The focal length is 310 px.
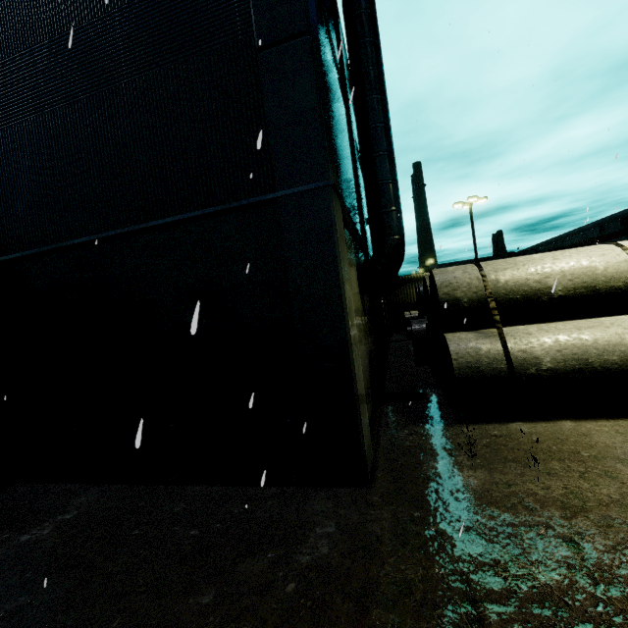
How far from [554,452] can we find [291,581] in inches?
193

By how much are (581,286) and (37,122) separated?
12.9m

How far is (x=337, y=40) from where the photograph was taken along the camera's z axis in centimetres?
1289

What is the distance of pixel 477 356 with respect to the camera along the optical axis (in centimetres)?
721

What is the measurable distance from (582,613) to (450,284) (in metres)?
6.53

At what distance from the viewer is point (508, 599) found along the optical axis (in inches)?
120

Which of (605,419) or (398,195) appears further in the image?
(398,195)

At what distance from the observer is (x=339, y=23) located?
1289cm

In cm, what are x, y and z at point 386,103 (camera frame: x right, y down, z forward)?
(214, -623, 930)

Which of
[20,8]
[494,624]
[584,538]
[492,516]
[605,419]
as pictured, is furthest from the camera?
[20,8]

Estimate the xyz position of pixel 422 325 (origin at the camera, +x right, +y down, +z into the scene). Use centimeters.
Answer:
(483, 50, 1398)

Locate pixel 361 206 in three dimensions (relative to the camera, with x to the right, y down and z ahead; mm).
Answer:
(1962, -4430, 12945)

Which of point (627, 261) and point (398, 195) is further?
point (398, 195)

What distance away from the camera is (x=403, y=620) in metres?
2.96

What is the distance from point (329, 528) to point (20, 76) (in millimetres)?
11023

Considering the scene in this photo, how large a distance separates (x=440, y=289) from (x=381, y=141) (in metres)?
4.70

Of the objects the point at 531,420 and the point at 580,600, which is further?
the point at 531,420

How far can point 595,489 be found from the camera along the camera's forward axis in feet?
14.5

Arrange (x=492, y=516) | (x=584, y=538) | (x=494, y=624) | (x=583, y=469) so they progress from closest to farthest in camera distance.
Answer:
(x=494, y=624) < (x=584, y=538) < (x=492, y=516) < (x=583, y=469)

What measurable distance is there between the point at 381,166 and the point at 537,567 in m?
9.15

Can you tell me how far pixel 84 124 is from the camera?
21.8 ft

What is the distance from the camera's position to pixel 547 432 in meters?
6.27

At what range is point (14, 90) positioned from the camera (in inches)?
278
